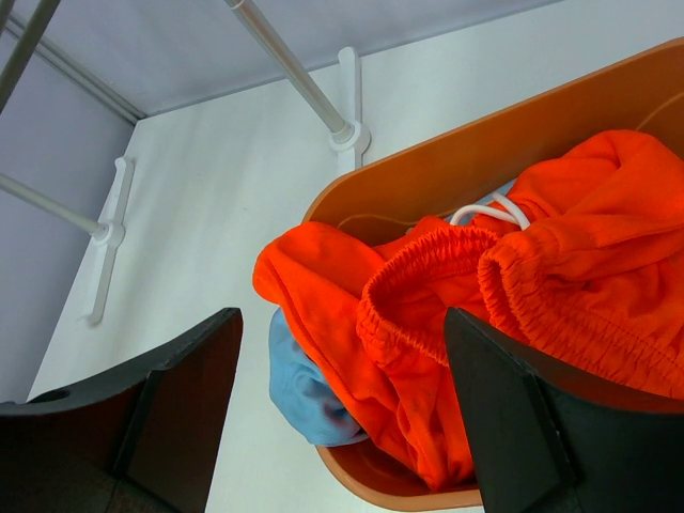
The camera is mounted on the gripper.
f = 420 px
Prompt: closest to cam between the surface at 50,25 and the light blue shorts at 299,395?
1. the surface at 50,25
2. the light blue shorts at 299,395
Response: 2

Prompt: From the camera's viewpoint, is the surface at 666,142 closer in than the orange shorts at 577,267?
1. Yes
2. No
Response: 2

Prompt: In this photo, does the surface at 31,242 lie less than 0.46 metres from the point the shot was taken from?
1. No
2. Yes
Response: 1

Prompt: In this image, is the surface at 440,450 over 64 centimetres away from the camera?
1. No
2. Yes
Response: 1

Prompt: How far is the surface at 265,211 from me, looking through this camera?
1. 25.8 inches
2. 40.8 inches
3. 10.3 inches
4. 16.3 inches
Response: 1

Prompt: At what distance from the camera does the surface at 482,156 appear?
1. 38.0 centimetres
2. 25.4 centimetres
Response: 1

